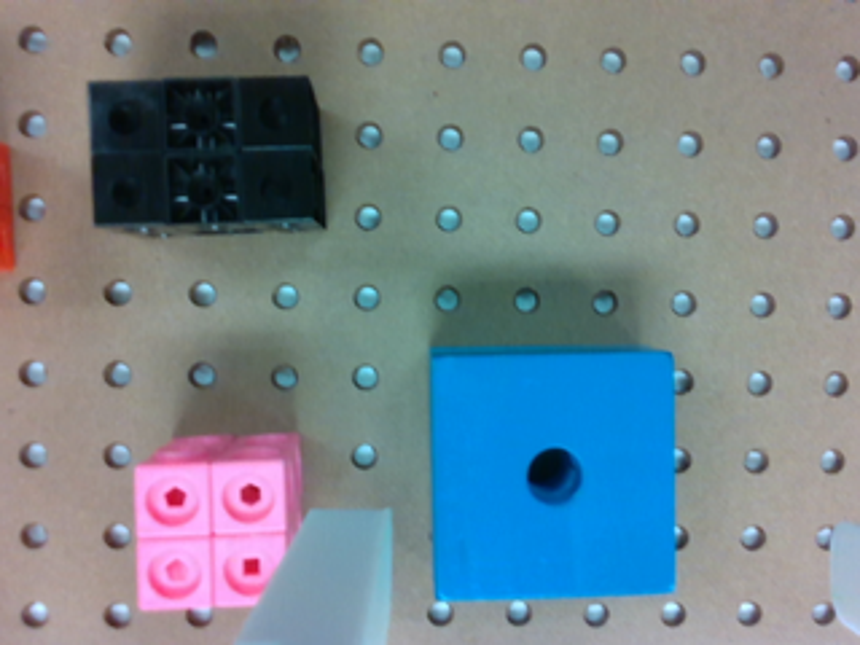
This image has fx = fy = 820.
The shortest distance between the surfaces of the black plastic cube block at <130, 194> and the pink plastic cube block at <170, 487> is 6 centimetres.
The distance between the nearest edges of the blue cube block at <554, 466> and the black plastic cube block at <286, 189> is 5 centimetres.
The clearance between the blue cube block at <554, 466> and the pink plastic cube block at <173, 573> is 6 centimetres.
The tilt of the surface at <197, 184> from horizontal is 7 deg.
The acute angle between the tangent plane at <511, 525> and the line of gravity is 89 deg.
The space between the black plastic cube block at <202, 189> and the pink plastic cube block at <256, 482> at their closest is 6 centimetres.
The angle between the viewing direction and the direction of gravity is 4 deg.
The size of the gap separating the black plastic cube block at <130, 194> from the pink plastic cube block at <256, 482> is 6 centimetres.
